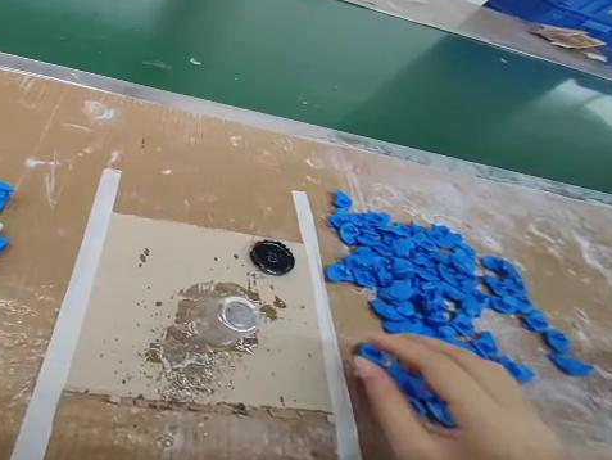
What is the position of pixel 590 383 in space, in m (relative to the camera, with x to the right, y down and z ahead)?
(0.201, 0.144, 0.468)

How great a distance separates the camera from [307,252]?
0.372 m

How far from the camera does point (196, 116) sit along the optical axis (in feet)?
1.280

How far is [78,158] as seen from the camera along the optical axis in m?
0.290

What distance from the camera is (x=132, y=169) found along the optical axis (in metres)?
0.315

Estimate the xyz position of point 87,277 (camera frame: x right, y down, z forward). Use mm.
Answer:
(-136, 45, 254)

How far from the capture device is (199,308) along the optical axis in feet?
0.949

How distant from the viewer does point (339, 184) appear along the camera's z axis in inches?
17.56

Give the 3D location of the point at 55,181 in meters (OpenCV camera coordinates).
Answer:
(-0.180, -0.041, 0.269)

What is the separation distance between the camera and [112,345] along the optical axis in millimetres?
246

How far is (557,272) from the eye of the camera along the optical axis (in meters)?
0.549

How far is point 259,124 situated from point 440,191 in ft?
0.726

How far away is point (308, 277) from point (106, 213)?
0.168 metres

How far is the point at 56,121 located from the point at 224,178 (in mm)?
165

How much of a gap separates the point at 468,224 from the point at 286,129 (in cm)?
22.1

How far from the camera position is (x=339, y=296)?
368 millimetres

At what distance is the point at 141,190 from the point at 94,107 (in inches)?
4.78

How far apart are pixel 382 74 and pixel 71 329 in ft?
5.102
